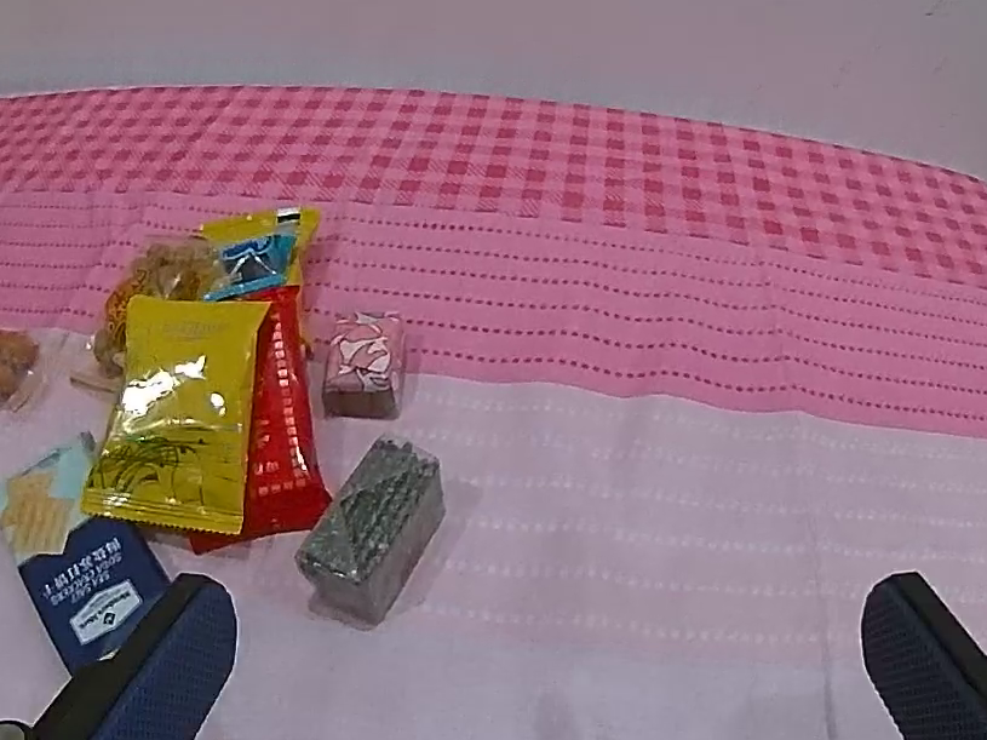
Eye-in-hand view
Q1. Which direction, right or left from the camera's perspective, does the yellow pouch at <172, 462> travel if someone pushes it directly away from the pink-wrapped sweet?
A1. left

Q2. Is less or more of the red pouch at <286, 494> found on the photo's left half than on its right half?
A2. more

Q3. To start with the rightmost of the two items in the image, which should the arm pick up, the pink-wrapped sweet or the yellow pouch at <172, 462>?
A3. the pink-wrapped sweet

Q4. If the red pouch at <286, 494> were slid sideways to the farther side edge of the photo, which edge would it reach, right or left?
A4. right

